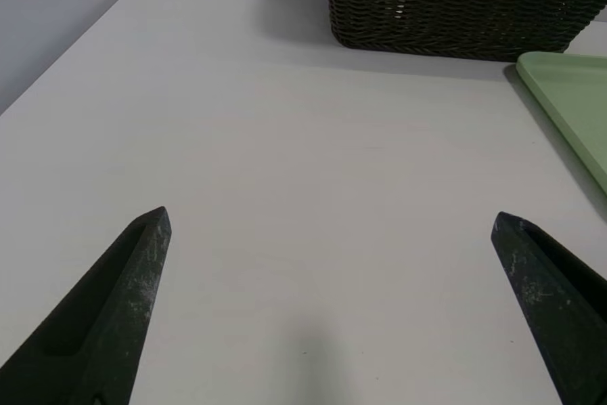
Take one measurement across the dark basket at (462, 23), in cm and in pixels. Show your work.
Physical size ≈ 23.7 cm
Opposite edges: (331, 25), (586, 25)
Size in pixels = 586 - 331 = 255 px
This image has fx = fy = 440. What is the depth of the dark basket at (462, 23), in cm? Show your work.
Distance from the camera = focal length · physical size / size in pixels = 440 · 23.7 / 255 = 40.9 cm
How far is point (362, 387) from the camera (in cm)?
18.6
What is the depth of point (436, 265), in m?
0.240
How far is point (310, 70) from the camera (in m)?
0.400
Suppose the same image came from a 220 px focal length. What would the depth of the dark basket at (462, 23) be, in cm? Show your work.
Distance from the camera = focal length · physical size / size in pixels = 220 · 23.7 / 255 = 20.4 cm
